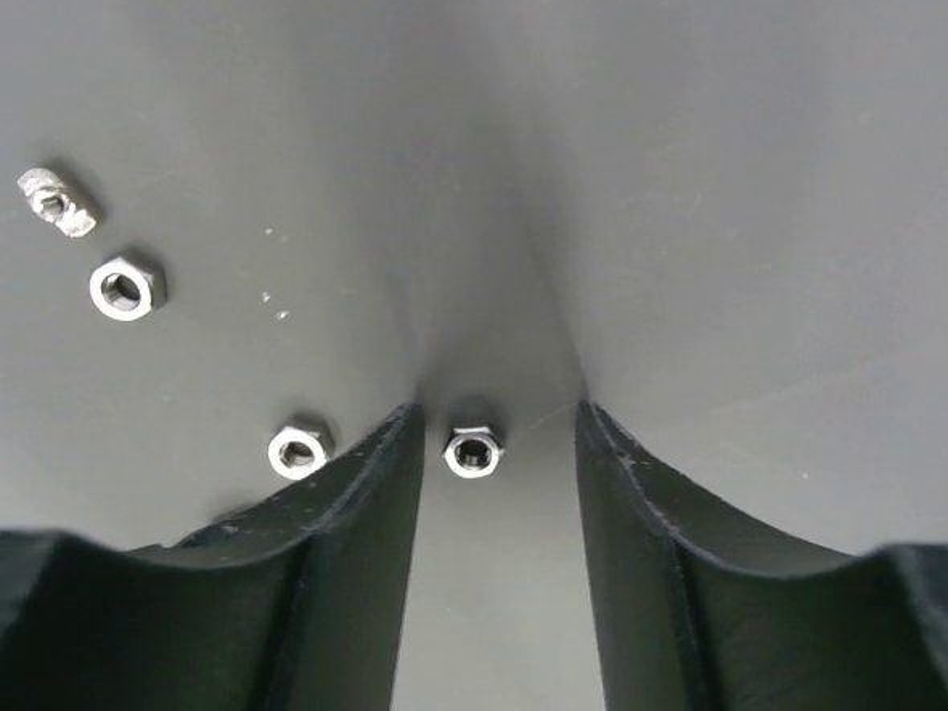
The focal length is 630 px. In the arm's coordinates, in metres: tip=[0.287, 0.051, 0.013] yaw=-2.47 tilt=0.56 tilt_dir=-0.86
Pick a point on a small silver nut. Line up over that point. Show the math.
Small silver nut: pixel (126, 286)
Spot straight below the gripper: (498, 413)
Gap right in the picture: about -0.083 m
Gap up in the picture: about 0.030 m
Picture right, in the arm's axes = (cos(yaw), sin(yaw)) = (cos(-2.47), sin(-2.47)) = (-0.783, -0.622)
Picture up, in the arm's axes = (-sin(yaw), cos(yaw)) = (0.622, -0.783)
Move = gap right * picture right + gap up * picture up = -0.083 * (-0.783, -0.622) + 0.030 * (0.622, -0.783) = (0.084, 0.028) m
Target = tip + move = (0.287, 0.051) + (0.084, 0.028) = (0.371, 0.079) m
Length of the move = sqrt(0.084^2 + 0.028^2) = 0.089 m
Lined up already (within 0.02 m)? 0.089 >= 0.02, so no
